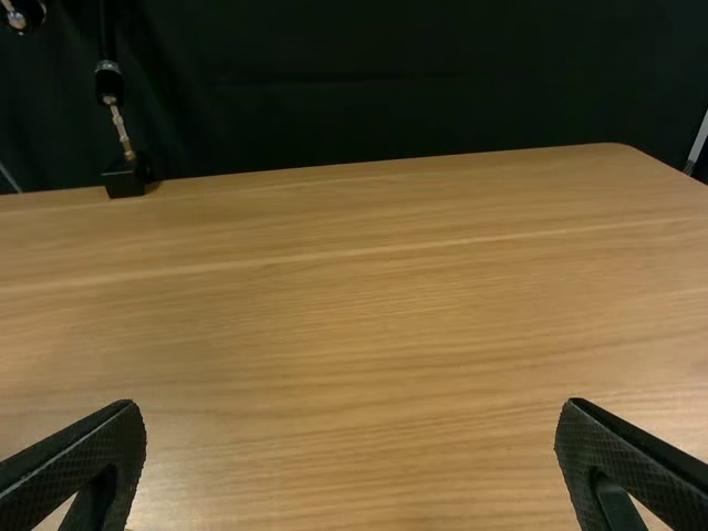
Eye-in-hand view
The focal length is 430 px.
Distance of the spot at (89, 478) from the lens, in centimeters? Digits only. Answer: 7.7
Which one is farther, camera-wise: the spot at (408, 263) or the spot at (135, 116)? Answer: spot at (135, 116)
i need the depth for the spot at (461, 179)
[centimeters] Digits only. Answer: 55.5
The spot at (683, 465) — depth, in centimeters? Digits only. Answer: 6.2
